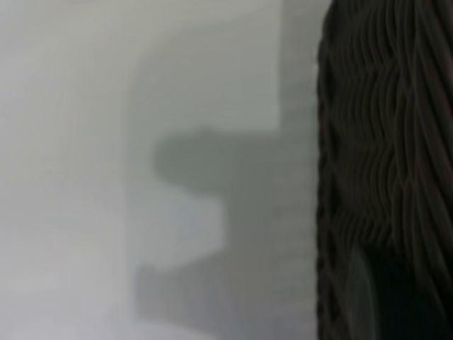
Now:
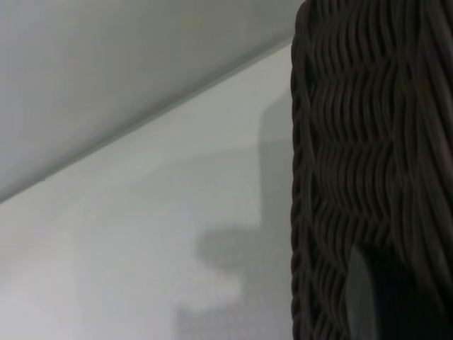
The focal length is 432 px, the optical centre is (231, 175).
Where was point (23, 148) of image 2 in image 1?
out of view
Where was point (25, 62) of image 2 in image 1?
out of view
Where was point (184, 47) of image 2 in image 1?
out of view
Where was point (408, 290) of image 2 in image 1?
on the gripper
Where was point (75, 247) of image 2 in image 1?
out of view
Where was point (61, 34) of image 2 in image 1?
out of view
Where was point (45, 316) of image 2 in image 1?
out of view
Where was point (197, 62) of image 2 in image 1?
out of view
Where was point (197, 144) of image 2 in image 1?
out of view
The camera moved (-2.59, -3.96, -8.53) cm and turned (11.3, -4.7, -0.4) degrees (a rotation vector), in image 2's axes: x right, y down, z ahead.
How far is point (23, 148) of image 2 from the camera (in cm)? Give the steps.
Same point in image 1: out of view, so can't triangulate
Depth by eye ≈ 33.8 cm
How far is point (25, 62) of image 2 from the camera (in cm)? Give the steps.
Same point in image 1: out of view, so can't triangulate
Depth by eye ≈ 27.3 cm
